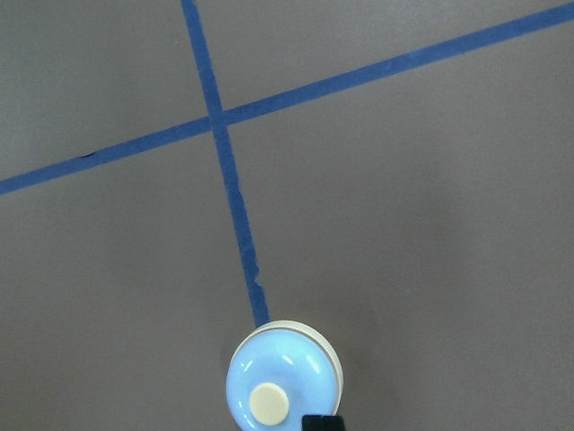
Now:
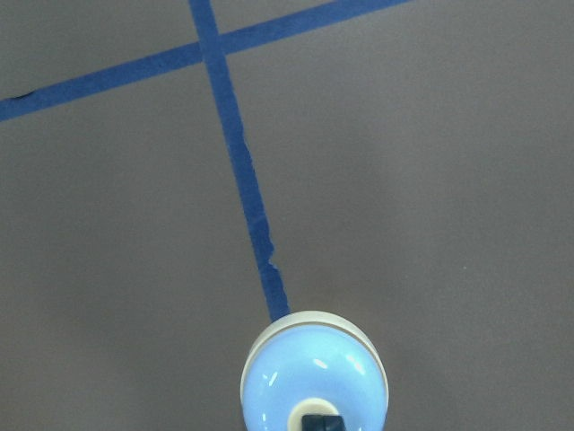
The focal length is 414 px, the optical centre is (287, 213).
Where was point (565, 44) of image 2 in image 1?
[488, 113]
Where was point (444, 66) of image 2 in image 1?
[390, 132]
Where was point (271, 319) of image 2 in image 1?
[255, 325]
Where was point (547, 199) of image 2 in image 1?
[475, 237]
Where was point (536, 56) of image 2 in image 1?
[465, 123]
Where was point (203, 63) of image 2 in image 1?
[211, 132]
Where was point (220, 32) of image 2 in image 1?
[223, 109]
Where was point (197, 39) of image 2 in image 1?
[207, 114]
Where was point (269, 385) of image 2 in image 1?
[244, 371]
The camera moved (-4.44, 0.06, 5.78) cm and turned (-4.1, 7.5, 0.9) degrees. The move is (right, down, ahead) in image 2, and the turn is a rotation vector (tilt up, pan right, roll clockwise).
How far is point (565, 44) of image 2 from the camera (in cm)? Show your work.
Match in image 1: (488, 113)
Lens distortion: small
Corrected for the turn = (488, 113) rotated by (4.1, -7.5, -0.9) degrees = (426, 85)
Disparity in x = 426 − 565 = -139 px
Pixels from centre = 426 − 287 = 139 px
Depth = (focal length × move right − pixels from centre × move ahead) / disparity = (414 × (-4.44) − 139 × 5.78) / (-139) = (-1838.16 − 803.42) / (-139) = -2641.58 / (-139) = 19.0 cm
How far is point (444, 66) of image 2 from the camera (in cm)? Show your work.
Match in image 1: (390, 132)
Lens distortion: small
Corrected for the turn = (390, 132) rotated by (4.1, -7.5, -0.9) degrees = (334, 102)
Disparity in x = 334 − 444 = -110 px
Pixels from centre = 334 − 287 = 47 px
Depth = (focal length × move right − pixels from centre × move ahead) / disparity = (414 × (-4.44) − 47 × 5.78) / (-110) = (-1838.16 − 271.66) / (-110) = -2109.82 / (-110) = 19.2 cm
